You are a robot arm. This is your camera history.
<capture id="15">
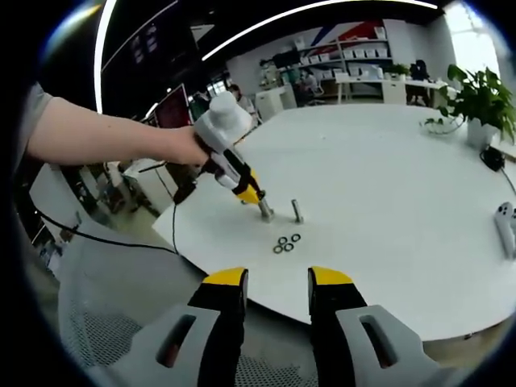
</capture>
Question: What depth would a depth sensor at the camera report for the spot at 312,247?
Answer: 29.2 centimeters

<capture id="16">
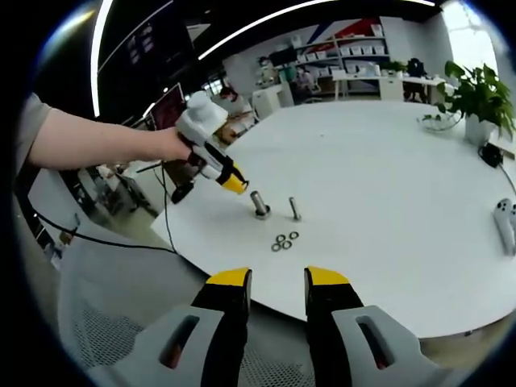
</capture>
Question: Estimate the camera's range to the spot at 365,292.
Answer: 19.3 centimeters

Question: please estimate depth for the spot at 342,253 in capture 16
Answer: 25.8 centimeters

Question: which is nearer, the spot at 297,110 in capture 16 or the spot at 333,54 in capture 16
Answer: The spot at 297,110 in capture 16

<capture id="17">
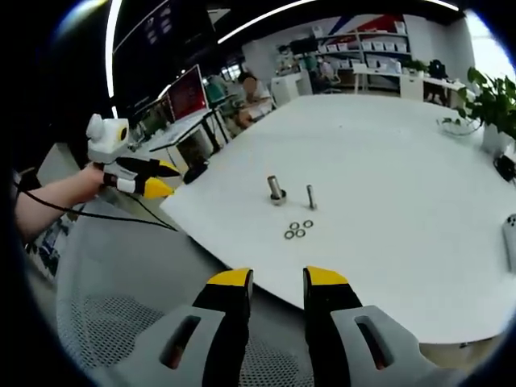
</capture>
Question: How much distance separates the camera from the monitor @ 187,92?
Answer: 68.8 centimeters

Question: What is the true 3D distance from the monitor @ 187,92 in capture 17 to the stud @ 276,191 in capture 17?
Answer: 74.8 centimeters

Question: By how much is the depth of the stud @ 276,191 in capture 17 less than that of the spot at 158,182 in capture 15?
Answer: 151.2 centimeters

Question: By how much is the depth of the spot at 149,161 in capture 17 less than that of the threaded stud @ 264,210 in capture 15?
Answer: 11.3 centimeters

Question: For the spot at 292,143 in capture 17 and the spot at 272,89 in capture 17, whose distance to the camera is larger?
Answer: The spot at 272,89 in capture 17

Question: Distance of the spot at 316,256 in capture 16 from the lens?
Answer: 27.2 centimeters

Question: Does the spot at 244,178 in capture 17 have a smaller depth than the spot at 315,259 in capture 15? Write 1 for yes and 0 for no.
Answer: 0

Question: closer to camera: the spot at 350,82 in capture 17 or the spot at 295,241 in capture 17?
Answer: The spot at 295,241 in capture 17

